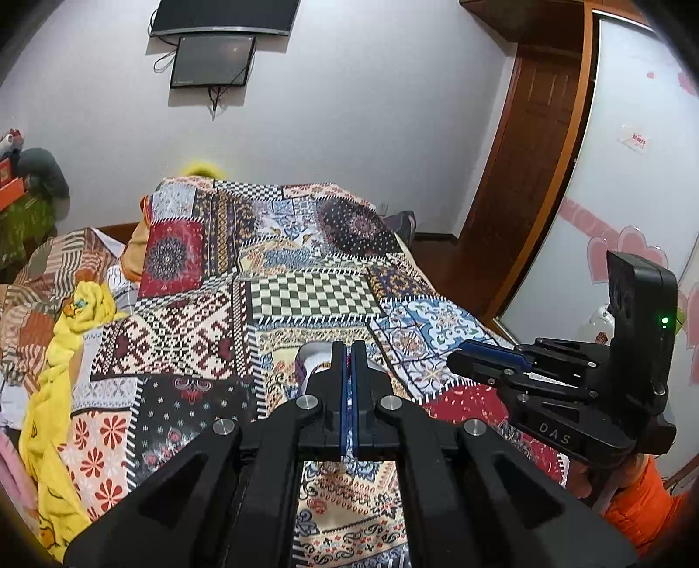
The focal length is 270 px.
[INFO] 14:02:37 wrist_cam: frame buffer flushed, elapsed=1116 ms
Range to the wooden door seen at <524, 153> in feet? Use a full sentence.

The depth at the wooden door seen at <524, 153> is 5.0 ft.

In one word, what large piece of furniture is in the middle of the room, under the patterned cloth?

Bed

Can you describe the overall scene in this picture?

This is a bedroom with a bed covered by a patchwork-patterned cloth, and clothes are piled along its left side. Black gripper jaws fill the lower middle, and someone in an orange sleeve holds another black device on the right. Behind the bed are a pale wall with dark screens mounted high up and a brown door to the right.

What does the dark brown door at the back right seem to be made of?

It seems to be made of wood.

I need to know which of the box seen at <308, 355> and the surface at <554, 309> is farther from the camera. Use a full sentence.

Of the box seen at <308, 355> and the surface at <554, 309>, the one with the larger depth is the surface at <554, 309>.

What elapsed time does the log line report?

1116 ms

